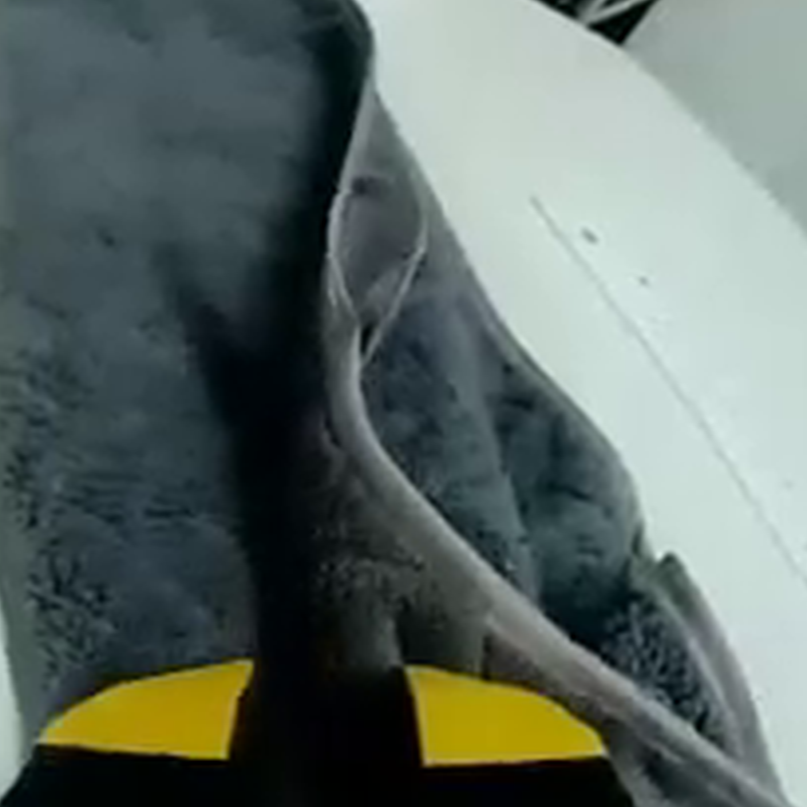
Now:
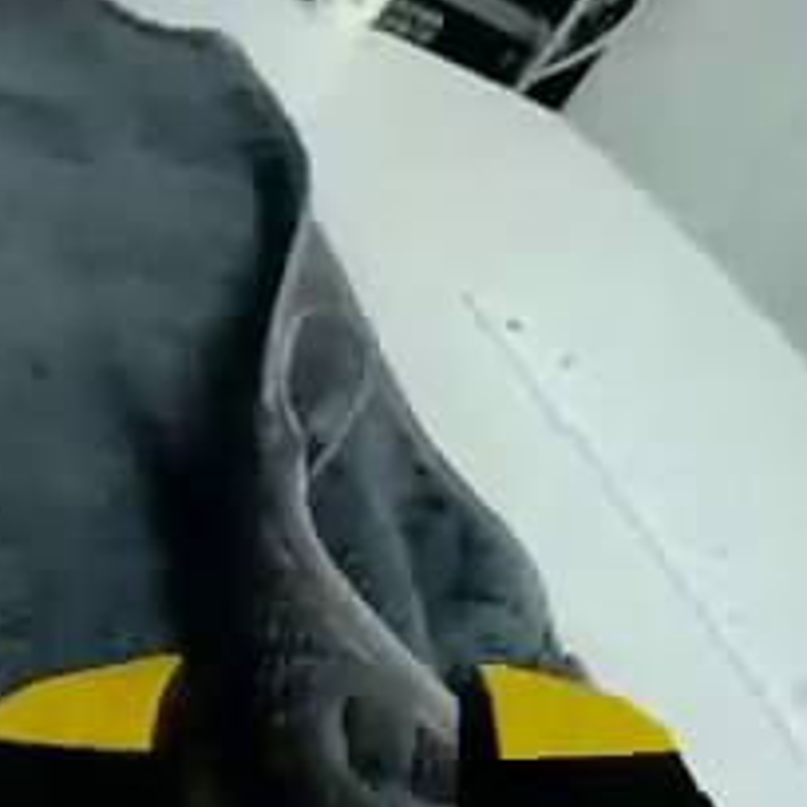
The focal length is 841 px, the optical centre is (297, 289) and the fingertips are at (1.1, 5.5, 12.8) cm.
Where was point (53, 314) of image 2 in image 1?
[121, 185]
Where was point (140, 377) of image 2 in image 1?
[208, 257]
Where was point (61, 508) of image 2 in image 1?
[128, 376]
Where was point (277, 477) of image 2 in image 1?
[332, 360]
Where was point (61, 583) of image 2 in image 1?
[127, 453]
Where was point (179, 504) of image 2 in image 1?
[242, 390]
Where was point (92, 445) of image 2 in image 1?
[167, 314]
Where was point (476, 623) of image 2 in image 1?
[570, 520]
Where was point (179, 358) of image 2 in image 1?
[251, 235]
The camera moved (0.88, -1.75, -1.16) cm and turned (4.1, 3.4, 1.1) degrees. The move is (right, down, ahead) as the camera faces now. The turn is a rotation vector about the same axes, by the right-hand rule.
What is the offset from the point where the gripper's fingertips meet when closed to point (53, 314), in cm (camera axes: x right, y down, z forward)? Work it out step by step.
In image 1: (121, 185)
Lens distortion: small
Corrected for the turn = (121, 185) rotated by (-4.1, -3.4, -1.1) degrees = (68, 249)
Shift in y = 249 - 314 = -65 px
Pixels from centre = 249 - 289 = -40 px
Depth = (focal length × move down - pixels from centre × move ahead) / shift = (841 × (-1.75) - (-40) × (-1.16)) / (-65) = (-1471.75 - 46.4) / (-65) = -1518.15 / (-65) = 23.4 cm
Right of the camera ≈ -7.0 cm
Down from the camera ≈ 0.7 cm
Offset = (right, down, depth) - fingertips = (-7.0, 0.7, 23.4) - (1.1, 5.5, 12.8) = (-8.1, -4.8, 10.6) cm
Between the fingers? no
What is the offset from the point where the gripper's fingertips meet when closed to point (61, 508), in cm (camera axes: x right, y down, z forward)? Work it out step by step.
In image 1: (128, 376)
Lens distortion: too large to triangulate
Estimated depth ≈ 18.0 cm
Right of the camera ≈ -5.3 cm
Down from the camera ≈ 4.9 cm
Offset = (right, down, depth) - fingertips = (-5.3, 4.9, 18.0) - (1.1, 5.5, 12.8) = (-6.4, -0.6, 5.2) cm
Between the fingers? no
